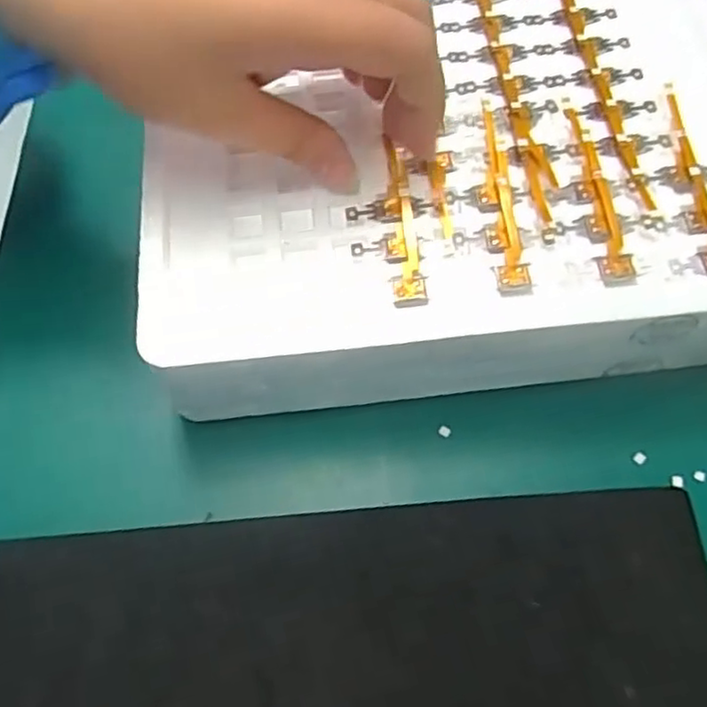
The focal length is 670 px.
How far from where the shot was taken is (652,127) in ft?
0.812

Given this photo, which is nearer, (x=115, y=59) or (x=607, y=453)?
(x=115, y=59)

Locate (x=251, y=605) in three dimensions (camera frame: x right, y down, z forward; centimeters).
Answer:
(-3.3, 8.1, 21.6)

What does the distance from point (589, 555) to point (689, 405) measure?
0.243ft

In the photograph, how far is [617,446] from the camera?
0.811 ft

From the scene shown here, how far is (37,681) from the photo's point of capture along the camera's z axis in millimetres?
206

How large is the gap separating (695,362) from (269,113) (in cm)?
17.5

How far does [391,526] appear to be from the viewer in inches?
8.85

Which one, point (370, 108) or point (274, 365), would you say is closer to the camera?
point (274, 365)

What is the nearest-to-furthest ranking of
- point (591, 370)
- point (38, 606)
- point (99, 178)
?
point (38, 606)
point (591, 370)
point (99, 178)

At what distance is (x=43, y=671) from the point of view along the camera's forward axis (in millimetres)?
207

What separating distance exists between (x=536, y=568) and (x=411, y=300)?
95 millimetres

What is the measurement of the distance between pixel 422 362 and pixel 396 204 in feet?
0.191

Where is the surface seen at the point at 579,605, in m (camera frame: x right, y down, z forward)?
(0.071, 0.079, 0.211)

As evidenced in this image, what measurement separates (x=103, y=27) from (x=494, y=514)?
0.188 m

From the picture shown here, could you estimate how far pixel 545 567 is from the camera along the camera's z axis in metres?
0.217

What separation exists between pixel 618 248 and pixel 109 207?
20.8 cm

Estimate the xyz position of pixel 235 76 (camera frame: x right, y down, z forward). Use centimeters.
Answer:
(-3.4, -7.9, 19.3)

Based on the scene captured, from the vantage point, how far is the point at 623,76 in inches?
10.14

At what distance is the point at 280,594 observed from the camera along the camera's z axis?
0.713 ft

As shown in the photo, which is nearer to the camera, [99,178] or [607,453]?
[607,453]

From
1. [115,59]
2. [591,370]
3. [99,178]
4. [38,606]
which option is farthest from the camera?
[99,178]

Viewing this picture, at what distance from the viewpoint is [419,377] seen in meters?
0.229
